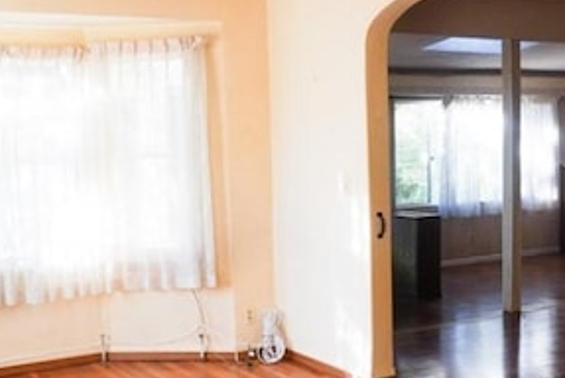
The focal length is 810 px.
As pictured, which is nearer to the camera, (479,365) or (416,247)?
(479,365)

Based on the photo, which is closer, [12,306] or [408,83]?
[12,306]

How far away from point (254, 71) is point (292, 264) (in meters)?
1.28

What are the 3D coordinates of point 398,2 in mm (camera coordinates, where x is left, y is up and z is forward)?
(-610, 976, 4365)

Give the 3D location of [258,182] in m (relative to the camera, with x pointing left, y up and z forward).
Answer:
(0.16, 0.04, 5.36)

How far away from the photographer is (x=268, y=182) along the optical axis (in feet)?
17.7

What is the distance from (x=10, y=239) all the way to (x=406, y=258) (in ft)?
12.8

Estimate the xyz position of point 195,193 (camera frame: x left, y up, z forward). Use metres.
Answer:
(0.56, -0.03, 5.19)

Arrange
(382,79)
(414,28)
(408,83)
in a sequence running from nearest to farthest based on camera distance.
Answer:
(382,79) < (414,28) < (408,83)

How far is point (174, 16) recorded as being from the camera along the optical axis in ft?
16.6

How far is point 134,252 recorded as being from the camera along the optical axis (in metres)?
5.19

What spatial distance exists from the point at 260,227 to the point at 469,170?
5.05 meters

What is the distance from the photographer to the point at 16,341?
5143mm

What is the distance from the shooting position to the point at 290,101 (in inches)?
204

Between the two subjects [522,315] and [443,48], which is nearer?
[522,315]

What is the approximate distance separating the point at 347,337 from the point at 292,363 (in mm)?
558

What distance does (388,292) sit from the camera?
470 centimetres

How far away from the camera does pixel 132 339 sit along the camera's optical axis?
17.7 ft

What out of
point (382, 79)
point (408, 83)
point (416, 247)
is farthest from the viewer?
point (408, 83)

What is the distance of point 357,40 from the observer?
459cm

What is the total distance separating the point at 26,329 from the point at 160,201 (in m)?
1.21

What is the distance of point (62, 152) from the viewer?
505cm

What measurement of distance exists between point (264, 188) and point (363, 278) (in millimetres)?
1060
